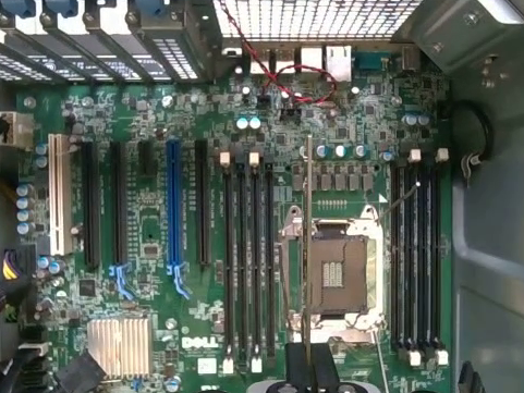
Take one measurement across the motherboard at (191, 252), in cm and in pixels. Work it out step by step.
Real size ≈ 30.8 cm
Opposite edges: (37, 270), (450, 224)
Size in the image = sqrt((450 - 37)^2 + (270 - 224)^2) = 416 px
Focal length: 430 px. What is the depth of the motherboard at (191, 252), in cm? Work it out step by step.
Distance = focal length * real size / size in the image = 430 * 30.8 / 416 = 31.8 cm
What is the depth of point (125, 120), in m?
0.318
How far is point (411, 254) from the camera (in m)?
0.321
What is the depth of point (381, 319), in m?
0.322
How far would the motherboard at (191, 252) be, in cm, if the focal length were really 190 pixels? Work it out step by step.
Distance = focal length * real size / size in the image = 190 * 30.8 / 416 = 14.1 cm
